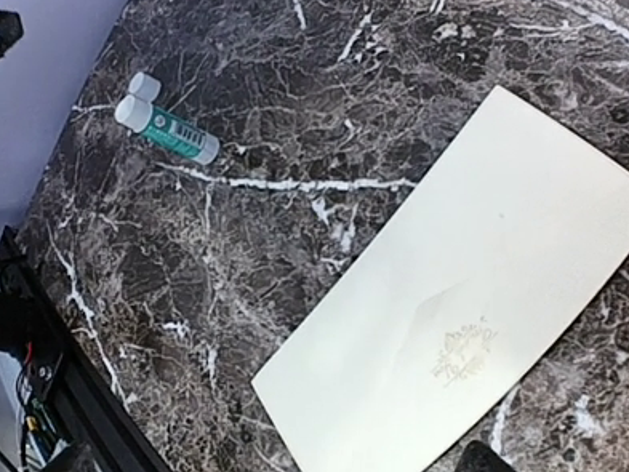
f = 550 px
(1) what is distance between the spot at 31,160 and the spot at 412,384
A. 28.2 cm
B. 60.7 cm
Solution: B
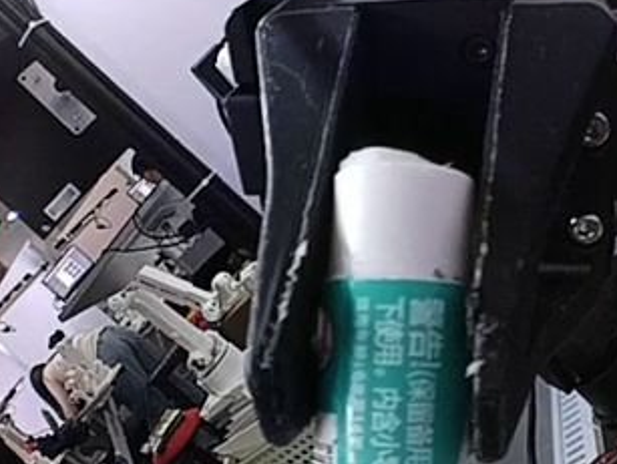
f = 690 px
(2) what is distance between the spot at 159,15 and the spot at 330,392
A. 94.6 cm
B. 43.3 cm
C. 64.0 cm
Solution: C
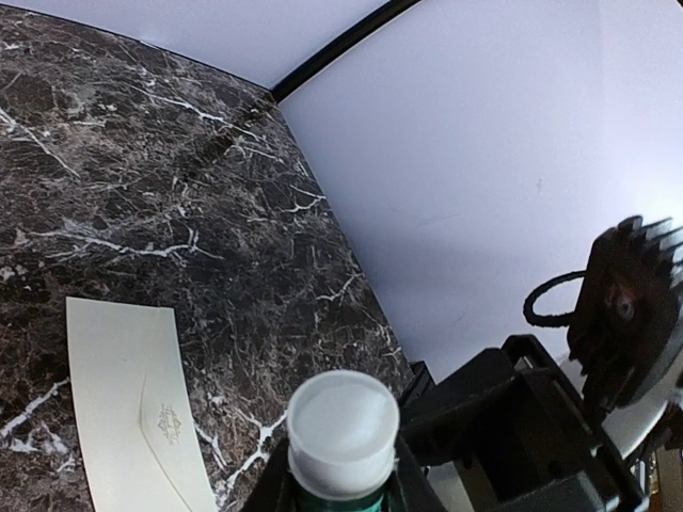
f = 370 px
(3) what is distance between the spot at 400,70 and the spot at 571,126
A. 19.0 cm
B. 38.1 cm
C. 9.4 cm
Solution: B
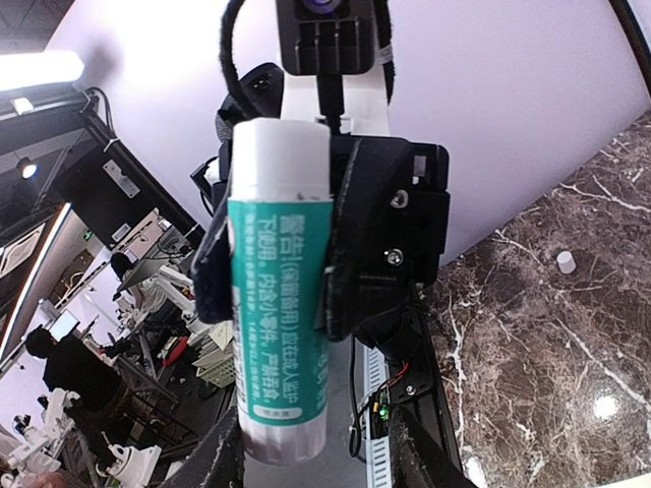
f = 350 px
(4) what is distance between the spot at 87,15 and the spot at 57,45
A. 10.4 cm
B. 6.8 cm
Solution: A
